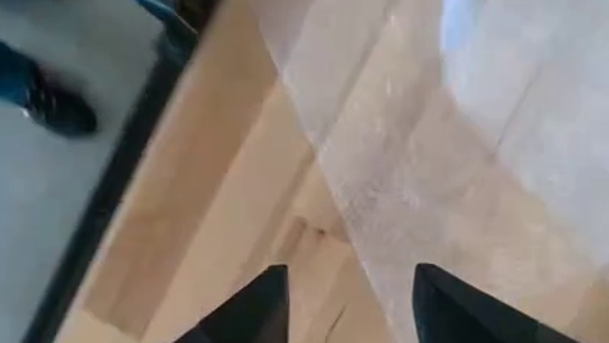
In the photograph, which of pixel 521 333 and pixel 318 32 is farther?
pixel 318 32

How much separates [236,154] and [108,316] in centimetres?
13.2

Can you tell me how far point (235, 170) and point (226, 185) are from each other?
0.010 metres

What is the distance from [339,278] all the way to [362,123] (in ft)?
0.309

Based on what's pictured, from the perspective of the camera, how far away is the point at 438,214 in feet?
0.902

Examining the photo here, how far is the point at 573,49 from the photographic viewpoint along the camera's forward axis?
27.1 cm

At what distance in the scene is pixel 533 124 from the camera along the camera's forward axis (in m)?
0.272

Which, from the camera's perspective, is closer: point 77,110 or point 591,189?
point 591,189

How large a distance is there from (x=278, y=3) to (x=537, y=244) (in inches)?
8.23

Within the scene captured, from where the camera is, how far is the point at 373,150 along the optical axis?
28.0 centimetres

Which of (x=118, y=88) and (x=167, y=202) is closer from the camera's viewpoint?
(x=167, y=202)

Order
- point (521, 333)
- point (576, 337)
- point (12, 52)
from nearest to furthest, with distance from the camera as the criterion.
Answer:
point (521, 333), point (576, 337), point (12, 52)

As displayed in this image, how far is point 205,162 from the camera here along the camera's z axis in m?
0.290

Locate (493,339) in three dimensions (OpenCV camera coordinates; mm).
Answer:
(28, 25, 68)

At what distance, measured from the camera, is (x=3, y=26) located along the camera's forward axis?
1160mm

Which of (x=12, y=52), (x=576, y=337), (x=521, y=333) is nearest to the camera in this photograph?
(x=521, y=333)

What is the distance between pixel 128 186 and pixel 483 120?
0.717 ft

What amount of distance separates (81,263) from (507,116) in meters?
0.277

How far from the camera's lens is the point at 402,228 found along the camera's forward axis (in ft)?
0.907

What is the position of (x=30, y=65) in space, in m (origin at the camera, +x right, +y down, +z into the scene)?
(-0.631, -0.243, 1.100)

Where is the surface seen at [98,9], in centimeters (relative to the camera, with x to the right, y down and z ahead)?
(-48.9, -38.3, 114.3)

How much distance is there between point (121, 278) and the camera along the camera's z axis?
11.49 inches

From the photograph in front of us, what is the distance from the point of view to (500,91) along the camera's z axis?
274 mm
